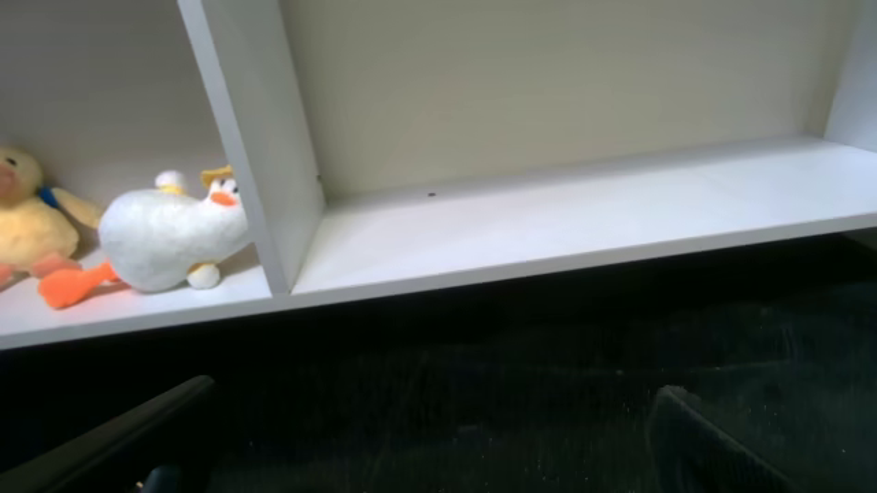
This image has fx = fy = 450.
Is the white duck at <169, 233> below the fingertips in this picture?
no
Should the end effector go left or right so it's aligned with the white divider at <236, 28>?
left
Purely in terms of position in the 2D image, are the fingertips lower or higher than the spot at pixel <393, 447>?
higher
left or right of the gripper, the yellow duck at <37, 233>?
left
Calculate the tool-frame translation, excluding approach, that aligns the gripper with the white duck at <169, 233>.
left by 19.2 cm, then down by 6.4 cm
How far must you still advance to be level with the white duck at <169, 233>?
about 20.5 cm
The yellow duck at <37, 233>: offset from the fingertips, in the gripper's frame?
left by 34.3 cm, then down by 9.2 cm, then forward by 26.0 cm
